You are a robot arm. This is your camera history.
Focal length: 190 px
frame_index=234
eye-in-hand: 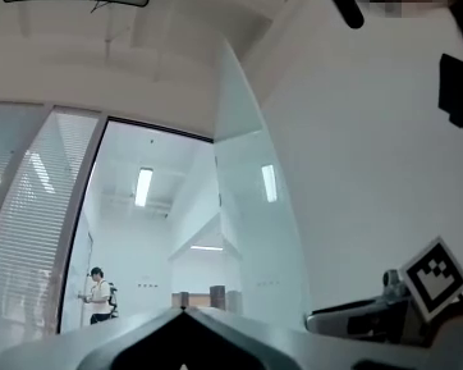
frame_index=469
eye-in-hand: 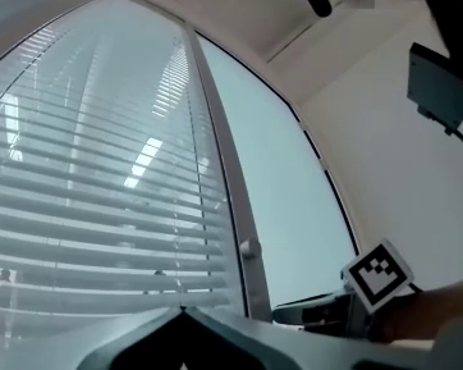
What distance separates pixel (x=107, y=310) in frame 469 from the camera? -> 0.12 m
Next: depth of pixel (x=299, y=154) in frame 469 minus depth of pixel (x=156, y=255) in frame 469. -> 0.80 m
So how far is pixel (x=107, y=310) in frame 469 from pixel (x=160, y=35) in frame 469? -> 0.76 m
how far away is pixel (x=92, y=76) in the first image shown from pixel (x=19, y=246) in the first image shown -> 1.53 m
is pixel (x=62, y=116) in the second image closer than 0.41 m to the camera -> yes
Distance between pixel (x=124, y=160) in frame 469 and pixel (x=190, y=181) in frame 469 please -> 0.10 m
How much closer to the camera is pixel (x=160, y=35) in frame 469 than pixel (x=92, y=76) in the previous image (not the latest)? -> 0.80 m
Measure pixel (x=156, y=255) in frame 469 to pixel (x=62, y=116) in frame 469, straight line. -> 0.21 m
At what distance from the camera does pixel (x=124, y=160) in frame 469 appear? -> 0.21 m
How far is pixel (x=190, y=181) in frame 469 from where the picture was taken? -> 0.28 m
